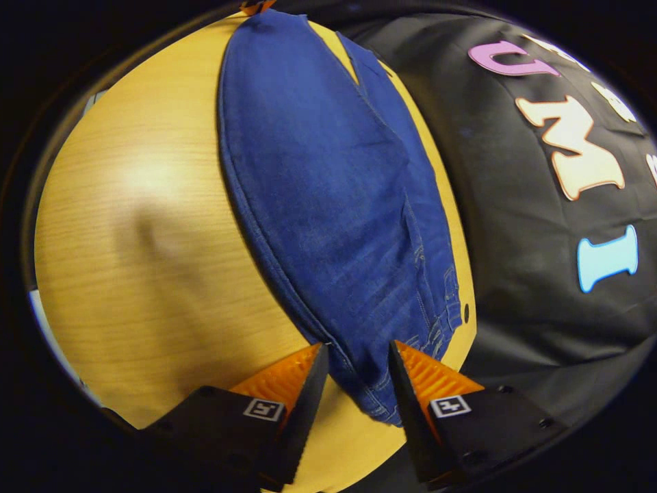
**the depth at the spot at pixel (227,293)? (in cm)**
About 10.5 centimeters.

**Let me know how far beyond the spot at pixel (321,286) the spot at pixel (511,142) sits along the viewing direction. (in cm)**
About 21.6 centimeters further away.

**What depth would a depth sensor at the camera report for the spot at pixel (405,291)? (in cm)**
I'd say 20.6 centimeters.

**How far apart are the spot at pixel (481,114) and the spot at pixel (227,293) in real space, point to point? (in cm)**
Approximately 72.6 centimeters.

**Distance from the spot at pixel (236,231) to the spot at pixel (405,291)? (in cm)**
Looks like 17.0 centimeters.

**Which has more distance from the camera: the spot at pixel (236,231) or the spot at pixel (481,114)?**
The spot at pixel (481,114) lies farther out.

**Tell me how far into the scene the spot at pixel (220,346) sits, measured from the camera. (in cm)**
Its depth is about 9.4 centimeters.

